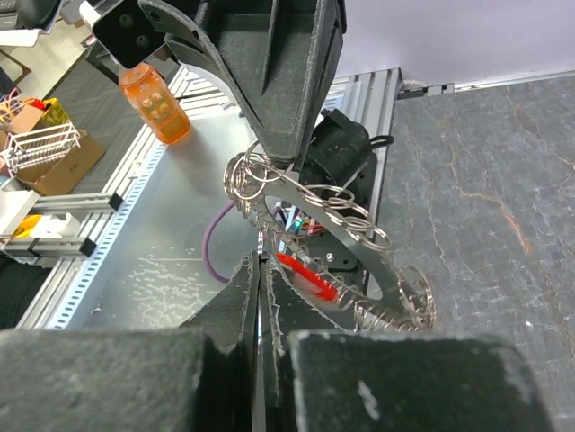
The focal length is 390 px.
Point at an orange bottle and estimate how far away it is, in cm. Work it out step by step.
Location: (153, 94)
Opposite edges: (138, 114), (170, 92)
Apparent size = √((170 - 138)² + (114 - 92)²) = 39 px
Physical size ≈ 7.6 cm
Depth = focal length × physical size / apparent size = 390 × 7.6 / 39 = 76.0 cm
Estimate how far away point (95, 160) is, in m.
2.62
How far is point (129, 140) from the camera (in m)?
2.58
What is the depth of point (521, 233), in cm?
42.9
